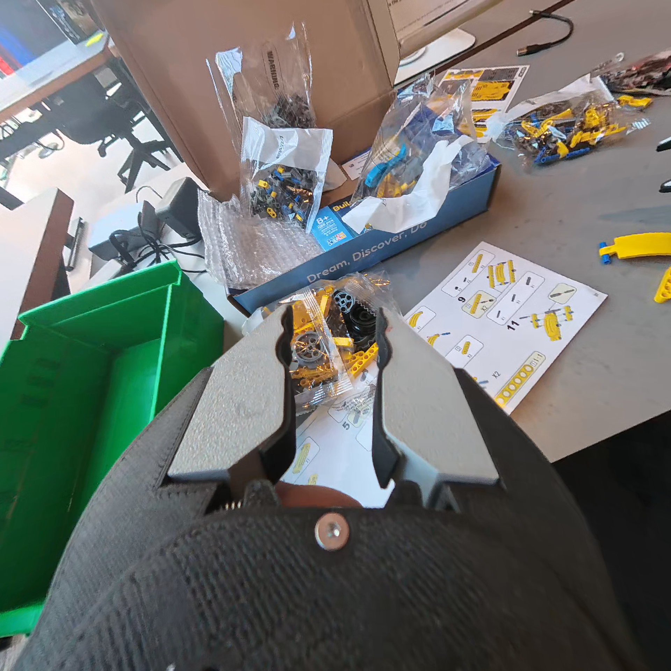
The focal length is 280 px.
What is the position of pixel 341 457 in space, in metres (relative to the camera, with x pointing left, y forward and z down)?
(-0.005, 0.254, 0.110)

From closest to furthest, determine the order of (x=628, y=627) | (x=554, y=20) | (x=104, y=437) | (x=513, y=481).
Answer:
(x=513, y=481)
(x=628, y=627)
(x=104, y=437)
(x=554, y=20)

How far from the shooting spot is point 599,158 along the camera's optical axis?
330 millimetres

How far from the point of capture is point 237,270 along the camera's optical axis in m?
0.32

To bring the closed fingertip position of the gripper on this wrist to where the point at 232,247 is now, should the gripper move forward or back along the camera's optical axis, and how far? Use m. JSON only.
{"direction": "forward", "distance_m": 0.190}

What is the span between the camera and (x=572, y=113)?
0.35 metres

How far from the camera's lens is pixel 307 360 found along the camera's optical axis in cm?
24.8

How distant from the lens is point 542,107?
0.35 m

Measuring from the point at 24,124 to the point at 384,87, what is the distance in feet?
6.05

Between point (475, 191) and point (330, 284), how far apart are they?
0.19 meters

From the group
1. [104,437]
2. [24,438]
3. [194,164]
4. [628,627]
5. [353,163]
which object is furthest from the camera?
[353,163]

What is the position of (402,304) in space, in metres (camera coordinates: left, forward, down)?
(-0.075, 0.315, -0.035)

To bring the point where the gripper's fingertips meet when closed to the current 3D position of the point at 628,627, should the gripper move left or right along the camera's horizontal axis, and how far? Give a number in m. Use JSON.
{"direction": "right", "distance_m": 0.244}

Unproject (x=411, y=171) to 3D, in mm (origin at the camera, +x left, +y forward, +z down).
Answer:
(-90, 334, -195)

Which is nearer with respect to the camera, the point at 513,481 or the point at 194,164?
the point at 513,481

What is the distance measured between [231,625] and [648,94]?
60.6 centimetres

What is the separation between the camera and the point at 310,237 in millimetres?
392

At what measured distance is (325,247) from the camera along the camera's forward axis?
1.211 ft

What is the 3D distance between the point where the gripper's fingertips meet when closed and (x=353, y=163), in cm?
39.0

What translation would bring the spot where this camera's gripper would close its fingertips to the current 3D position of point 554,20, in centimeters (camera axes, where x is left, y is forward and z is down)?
(-37.0, 32.3, -51.7)

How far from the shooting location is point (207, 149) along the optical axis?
404 mm

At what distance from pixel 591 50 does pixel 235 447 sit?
2.295 ft

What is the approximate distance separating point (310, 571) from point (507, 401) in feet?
0.81

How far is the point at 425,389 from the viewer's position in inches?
3.32

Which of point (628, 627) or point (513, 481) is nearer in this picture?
point (513, 481)

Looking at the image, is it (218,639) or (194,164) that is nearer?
(218,639)

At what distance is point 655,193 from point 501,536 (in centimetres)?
42.6
